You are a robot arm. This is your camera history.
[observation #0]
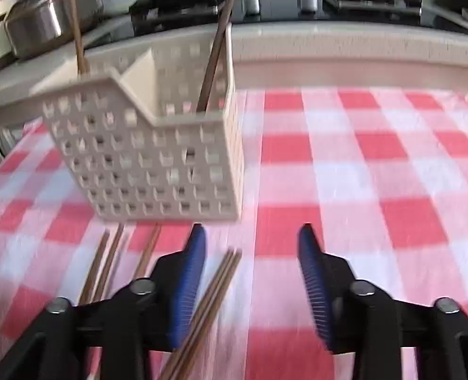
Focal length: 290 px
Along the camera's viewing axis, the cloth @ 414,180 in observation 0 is 25.3 cm out.
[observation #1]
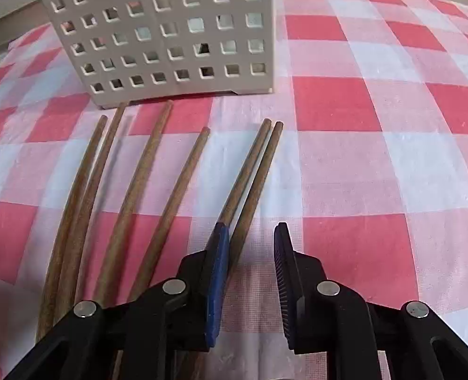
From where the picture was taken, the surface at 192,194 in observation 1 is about 15.8 cm away.
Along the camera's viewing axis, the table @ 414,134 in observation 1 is 16.1 cm out.
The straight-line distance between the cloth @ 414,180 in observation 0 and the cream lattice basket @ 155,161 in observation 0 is 24.4 cm.
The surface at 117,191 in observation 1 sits 16.5 cm from the camera.
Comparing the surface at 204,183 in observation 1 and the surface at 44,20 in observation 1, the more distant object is the surface at 44,20 in observation 1.
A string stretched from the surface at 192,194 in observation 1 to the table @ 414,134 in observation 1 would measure 14.5 cm.
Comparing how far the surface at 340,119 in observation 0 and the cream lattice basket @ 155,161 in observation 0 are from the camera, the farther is the surface at 340,119 in observation 0.
